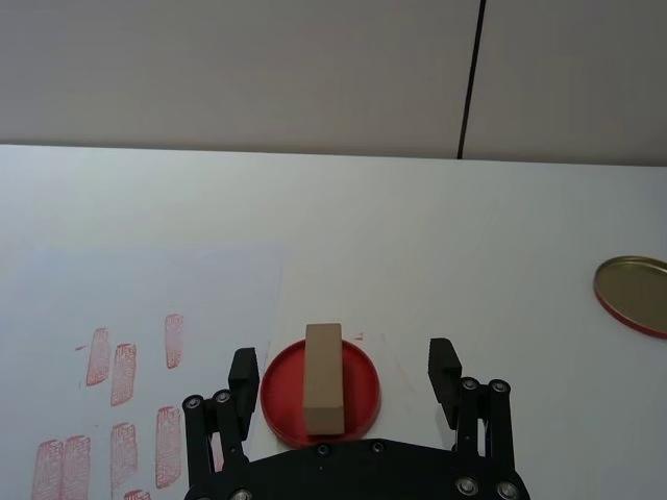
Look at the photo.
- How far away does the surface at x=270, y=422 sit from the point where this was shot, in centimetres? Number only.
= 23.6
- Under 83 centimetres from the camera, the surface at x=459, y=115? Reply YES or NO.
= YES
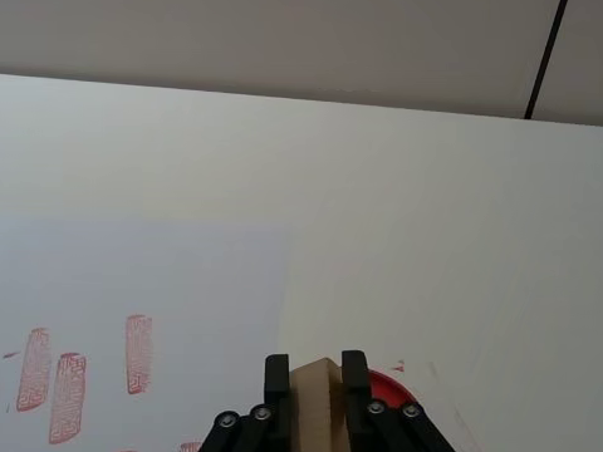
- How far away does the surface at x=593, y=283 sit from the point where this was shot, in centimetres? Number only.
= 26.6
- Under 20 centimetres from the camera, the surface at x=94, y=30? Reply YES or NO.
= NO
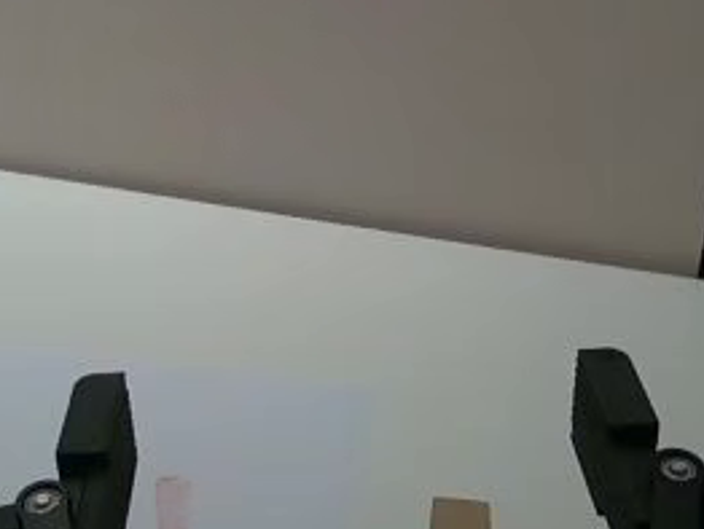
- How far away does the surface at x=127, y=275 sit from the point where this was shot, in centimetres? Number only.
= 52.1
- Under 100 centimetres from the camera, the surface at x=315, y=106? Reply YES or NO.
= YES
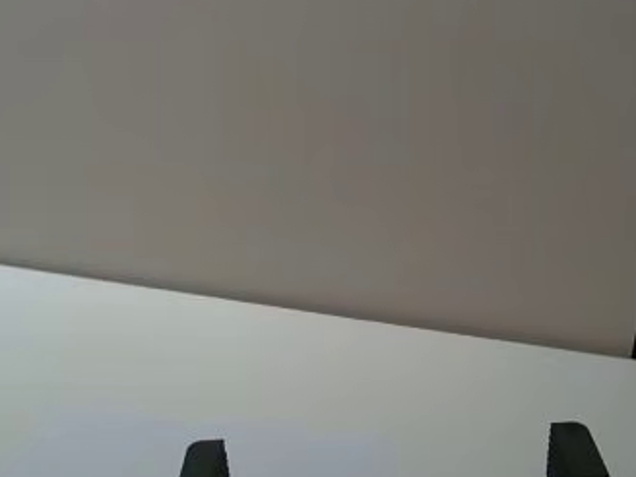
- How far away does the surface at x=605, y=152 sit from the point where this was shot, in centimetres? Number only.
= 51.4
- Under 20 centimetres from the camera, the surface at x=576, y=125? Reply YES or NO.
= NO
